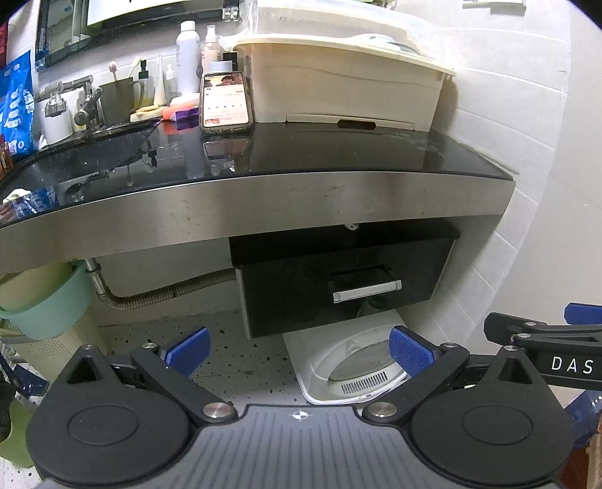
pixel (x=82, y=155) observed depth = 37.4 centimetres.
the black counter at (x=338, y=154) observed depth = 32.6 centimetres.
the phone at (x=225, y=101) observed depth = 39.5 centimetres.
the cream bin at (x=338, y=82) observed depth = 41.0 centimetres.
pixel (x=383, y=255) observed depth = 50.1 centimetres.
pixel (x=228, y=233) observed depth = 30.4 centimetres.
